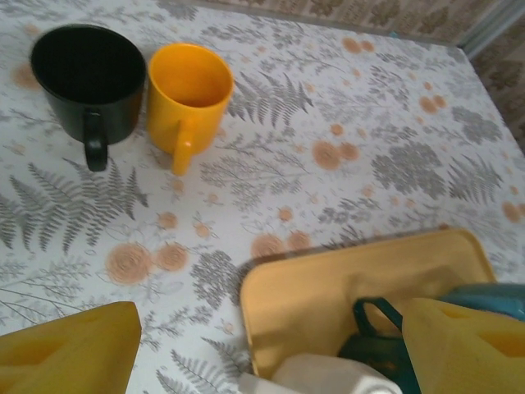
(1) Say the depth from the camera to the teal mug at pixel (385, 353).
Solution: 282 mm
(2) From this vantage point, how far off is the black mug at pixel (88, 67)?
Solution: 300 mm
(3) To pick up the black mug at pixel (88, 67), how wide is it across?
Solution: 87 mm
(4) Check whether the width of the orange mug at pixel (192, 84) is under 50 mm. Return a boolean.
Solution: false
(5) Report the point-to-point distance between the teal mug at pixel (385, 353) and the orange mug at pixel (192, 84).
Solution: 328 mm
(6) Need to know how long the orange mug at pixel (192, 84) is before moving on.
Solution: 113 mm
